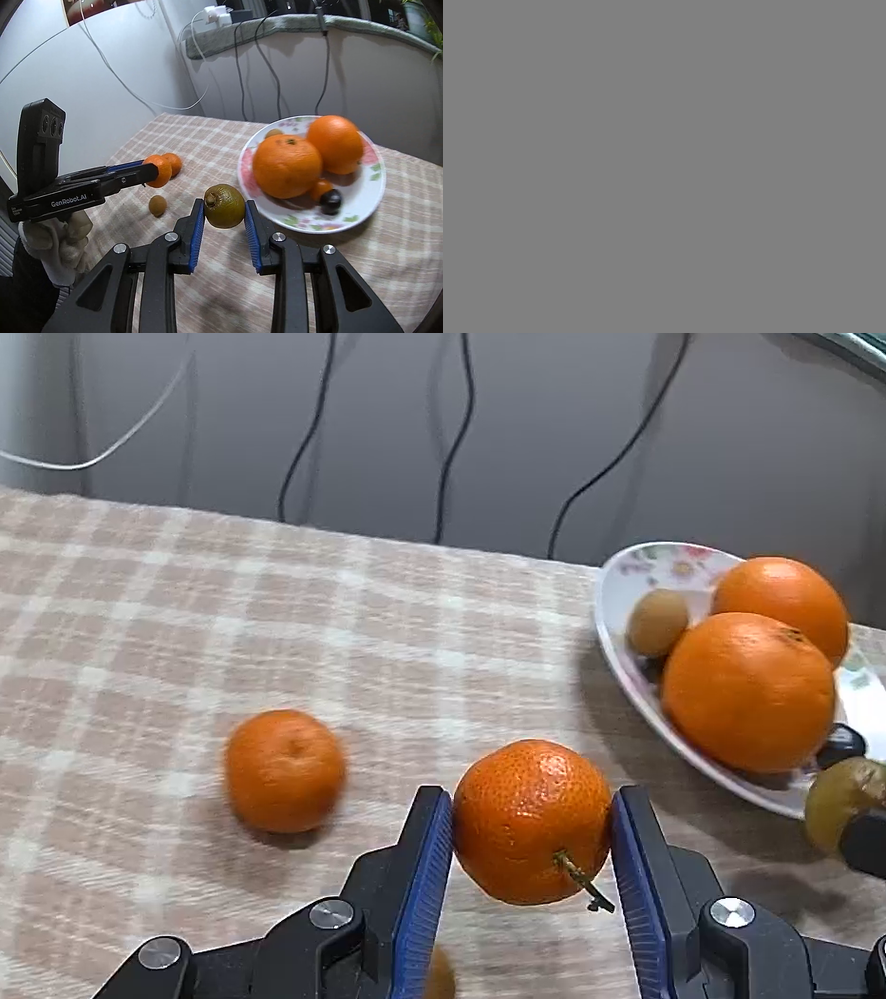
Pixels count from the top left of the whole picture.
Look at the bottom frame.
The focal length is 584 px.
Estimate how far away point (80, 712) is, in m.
0.16
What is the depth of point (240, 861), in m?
0.15
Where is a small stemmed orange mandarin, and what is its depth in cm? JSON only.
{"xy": [531, 821], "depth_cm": 11.2}
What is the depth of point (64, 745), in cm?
15.4
